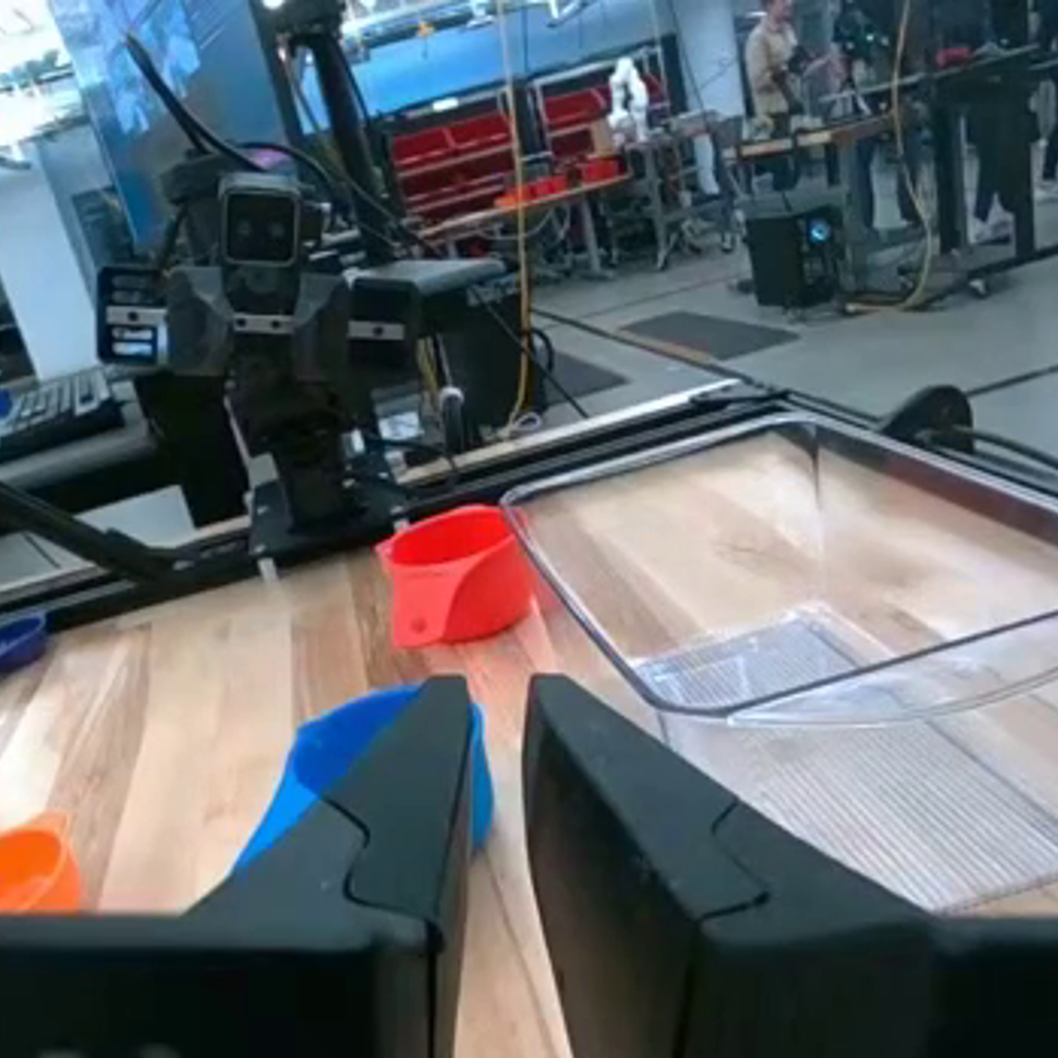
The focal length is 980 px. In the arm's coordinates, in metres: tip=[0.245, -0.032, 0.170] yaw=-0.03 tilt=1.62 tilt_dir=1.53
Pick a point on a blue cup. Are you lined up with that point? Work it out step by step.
Blue cup: pixel (328, 744)
Where the gripper would land if lowered straight down: below the image
Offset right in the image ≈ -0.082 m
Offset up in the image ≈ 0.271 m
Image right, in the arm's axes = (cos(yaw), sin(yaw)) = (cos(-0.03), sin(-0.03)) = (1.000, -0.030)
Image up, in the arm's axes = (-sin(yaw), cos(yaw)) = (0.030, 1.000)
Move = offset right × image right + offset up × image up = -0.082 × (1.000, -0.030) + 0.271 × (0.030, 1.000) = (-0.074, 0.273) m
New position = tip + move = (0.245, -0.032) + (-0.074, 0.273) = (0.171, 0.241) m
Distance to move = √((-0.074)² + 0.273²) = 0.283 m
Lined up (within 0.02 m)? 0.283 ≥ 0.02, so no
